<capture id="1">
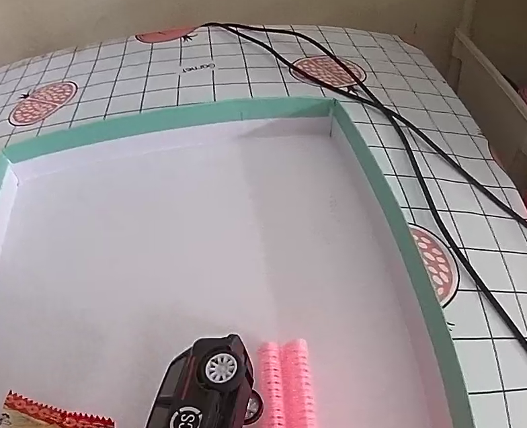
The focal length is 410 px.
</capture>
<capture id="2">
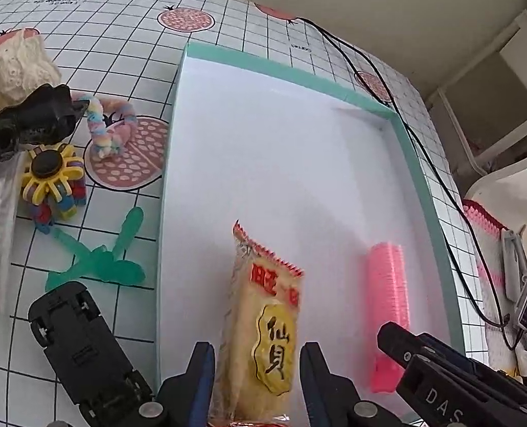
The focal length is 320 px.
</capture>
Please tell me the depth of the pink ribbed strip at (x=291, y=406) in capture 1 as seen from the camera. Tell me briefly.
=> The pink ribbed strip at (x=291, y=406) in capture 1 sits about 5.8 in away.
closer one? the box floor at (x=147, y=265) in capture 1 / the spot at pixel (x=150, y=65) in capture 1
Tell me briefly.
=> The box floor at (x=147, y=265) in capture 1 is the nearer one.
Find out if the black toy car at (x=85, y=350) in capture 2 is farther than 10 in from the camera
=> no
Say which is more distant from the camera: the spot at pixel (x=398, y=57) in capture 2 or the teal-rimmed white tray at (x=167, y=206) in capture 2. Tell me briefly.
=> The spot at pixel (x=398, y=57) in capture 2 is farther.
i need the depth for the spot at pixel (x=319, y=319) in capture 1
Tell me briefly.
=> Depth: 7.5 in.
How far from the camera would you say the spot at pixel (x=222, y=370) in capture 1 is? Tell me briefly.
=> 4.4 in or so.
